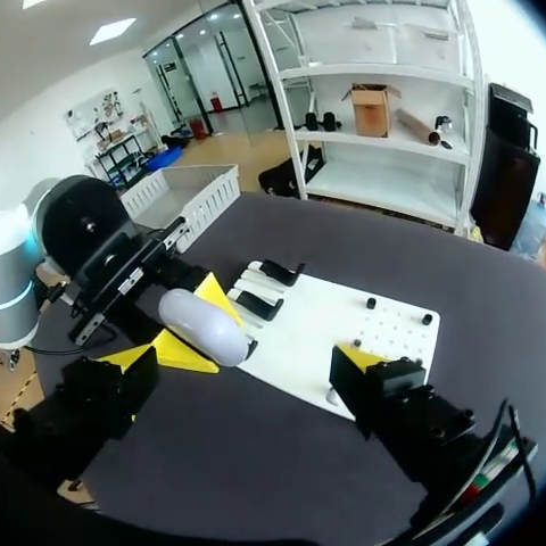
the earbud case len: 55 mm.
the earbud case distance to camera: 111 mm.
